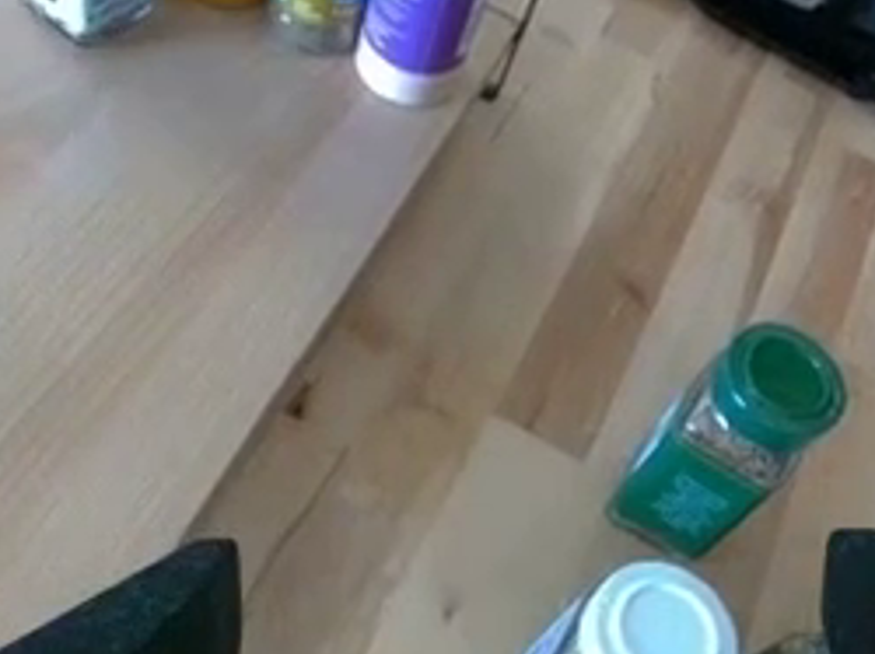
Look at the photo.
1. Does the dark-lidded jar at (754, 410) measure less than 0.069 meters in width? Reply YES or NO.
YES
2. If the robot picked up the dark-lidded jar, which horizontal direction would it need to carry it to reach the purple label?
left
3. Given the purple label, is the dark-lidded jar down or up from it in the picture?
down
